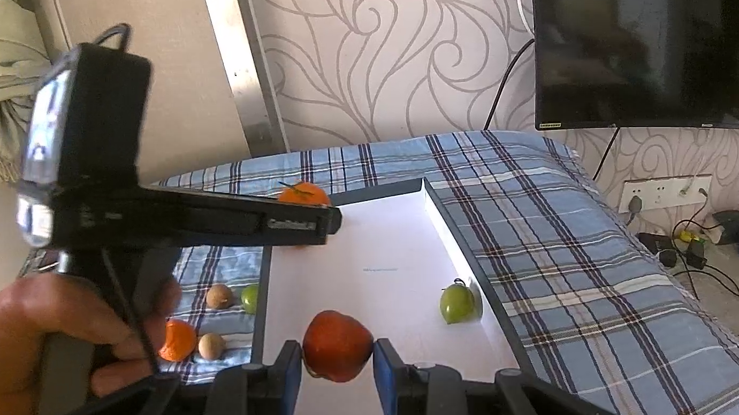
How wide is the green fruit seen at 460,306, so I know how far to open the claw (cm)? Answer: 2.9cm.
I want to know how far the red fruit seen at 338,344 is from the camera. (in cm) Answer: 13.6cm.
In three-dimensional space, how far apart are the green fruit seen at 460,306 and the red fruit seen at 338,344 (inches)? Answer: 7.1in.
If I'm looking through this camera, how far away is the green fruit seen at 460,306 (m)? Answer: 0.289m.
